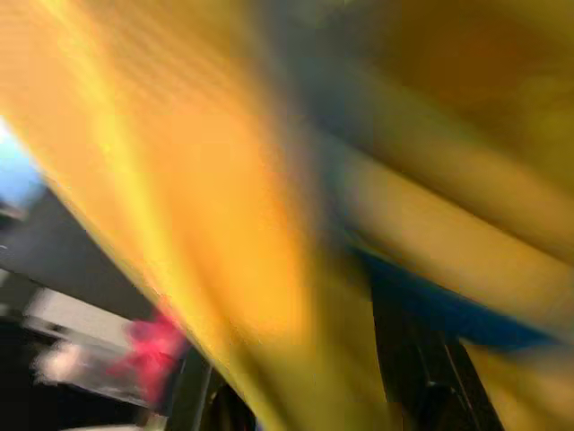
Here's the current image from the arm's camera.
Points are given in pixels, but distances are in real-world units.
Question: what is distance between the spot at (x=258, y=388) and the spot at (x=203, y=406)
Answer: around 1.0 cm

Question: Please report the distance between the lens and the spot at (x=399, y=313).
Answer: around 7.7 cm

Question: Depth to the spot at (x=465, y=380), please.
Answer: around 6.5 cm

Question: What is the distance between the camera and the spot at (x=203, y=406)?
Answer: around 6.1 cm

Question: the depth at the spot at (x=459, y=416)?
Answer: around 6.2 cm

